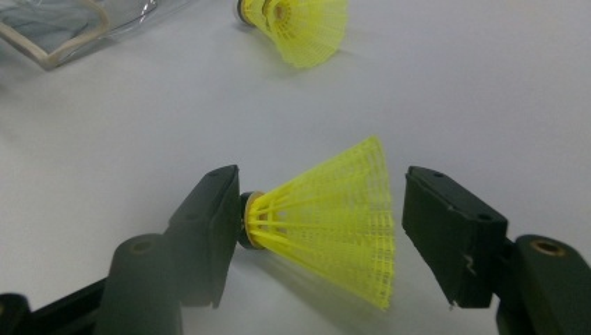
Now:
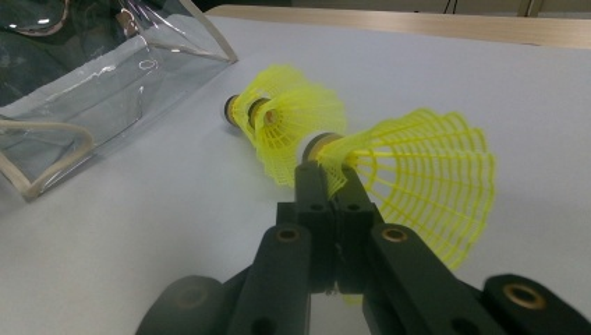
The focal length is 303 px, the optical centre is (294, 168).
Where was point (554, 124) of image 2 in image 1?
[518, 43]
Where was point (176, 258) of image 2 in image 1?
[195, 114]
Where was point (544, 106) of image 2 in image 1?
[514, 30]
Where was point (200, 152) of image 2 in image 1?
[213, 43]
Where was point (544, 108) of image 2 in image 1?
[513, 31]
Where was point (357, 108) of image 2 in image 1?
[358, 20]
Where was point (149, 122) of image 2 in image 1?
[161, 17]
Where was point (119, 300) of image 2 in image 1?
[146, 139]
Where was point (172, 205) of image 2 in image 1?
[189, 79]
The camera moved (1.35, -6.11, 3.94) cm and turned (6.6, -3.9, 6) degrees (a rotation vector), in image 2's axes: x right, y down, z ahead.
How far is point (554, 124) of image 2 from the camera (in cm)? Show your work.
In image 1: (518, 43)
Lens distortion: small
Without the rotation = (518, 43) rotated by (-6.6, 3.9, -6) degrees = (527, 53)
Disparity in y = 53 - 124 = -71 px
Pixels from centre = 53 - 168 = -115 px
Depth = (focal length · move down - pixels from centre · move ahead) / disparity = (303 · (-6.11) - (-115) · 3.94) / (-71) = (-1851.33 - (-453.1)) / (-71) = -1398.23 / (-71) = 19.7 cm
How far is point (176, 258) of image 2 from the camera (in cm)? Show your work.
In image 1: (195, 114)
Lens distortion: small
Without the rotation = (195, 114) rotated by (-6.6, 3.9, -6) degrees = (215, 159)
Disparity in y = 159 - 258 = -99 px
Pixels from centre = 159 - 168 = -9 px
Depth = (focal length · move down - pixels from centre · move ahead) / disparity = (303 · (-6.11) - (-9) · 3.94) / (-99) = (-1851.33 - (-35.46)) / (-99) = -1815.87 / (-99) = 18.3 cm
